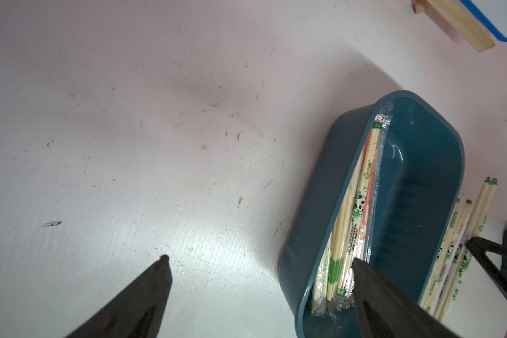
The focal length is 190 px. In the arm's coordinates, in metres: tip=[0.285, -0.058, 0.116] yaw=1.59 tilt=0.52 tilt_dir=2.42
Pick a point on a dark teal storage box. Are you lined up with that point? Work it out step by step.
Dark teal storage box: pixel (422, 159)
Where the gripper would land: (221, 208)
Gap right in the picture ~ 0.258 m
Gap up in the picture ~ 0.039 m
Picture right, in the arm's axes = (cos(yaw), sin(yaw)) = (cos(1.59), sin(1.59)) = (-0.019, 1.000)
Picture up, in the arm's axes = (-sin(yaw), cos(yaw)) = (-1.000, -0.019)
Move = gap right * picture right + gap up * picture up = 0.258 * (-0.019, 1.000) + 0.039 * (-1.000, -0.019) = (-0.044, 0.257) m
New position = tip + move = (0.285, -0.058) + (-0.044, 0.257) = (0.241, 0.199) m
Length of the move = sqrt((-0.044)**2 + 0.257**2) = 0.261 m
Lined up (within 0.02 m)? 0.261 >= 0.02, so no
